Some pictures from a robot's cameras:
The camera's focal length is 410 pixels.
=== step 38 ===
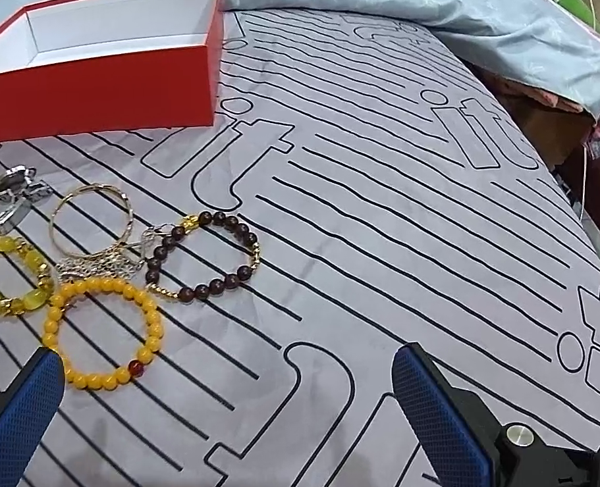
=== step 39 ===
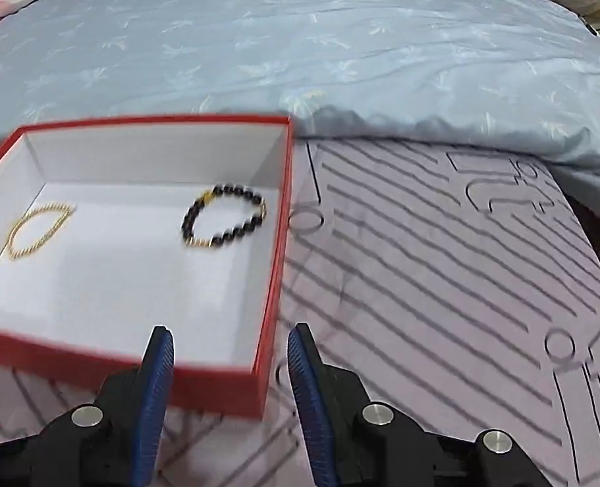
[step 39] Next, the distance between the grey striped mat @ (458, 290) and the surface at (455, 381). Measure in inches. 2.5
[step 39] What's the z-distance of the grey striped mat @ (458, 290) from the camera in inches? 10.1
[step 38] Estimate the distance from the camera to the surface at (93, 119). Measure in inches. 10.5
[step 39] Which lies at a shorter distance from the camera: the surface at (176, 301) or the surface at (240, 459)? surface at (240, 459)
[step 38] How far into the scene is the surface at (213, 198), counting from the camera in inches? 9.7
